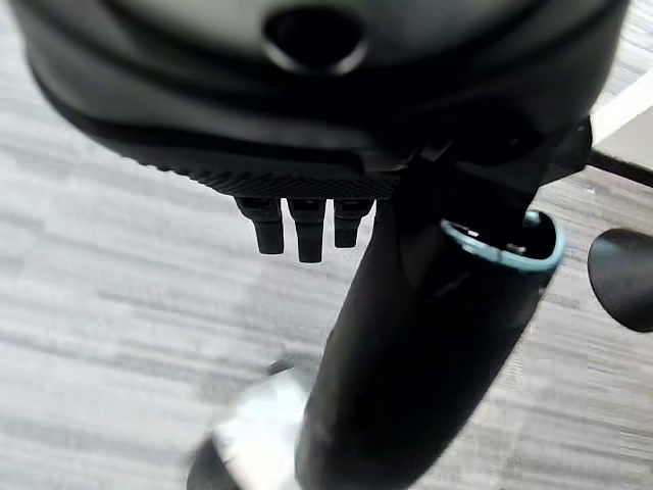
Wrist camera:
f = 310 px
[request] Check if point (620,409) is closer to camera than point (588,130).
[reply] No.
[request] From where this photo was taken, how far away is point (600,460)? I need it in centimeters.
[reply] 61.0 cm.
[request] Which one is more in the foreground, point (90,331) or point (618,205)?
[reply] Point (90,331) is closest.
[request] Determine whether point (541,388) is located at a distance greater than 200 cm from the camera.
[reply] No.
[request] Would you say point (272,187) sits under 19 cm away from the camera?
[reply] Yes.
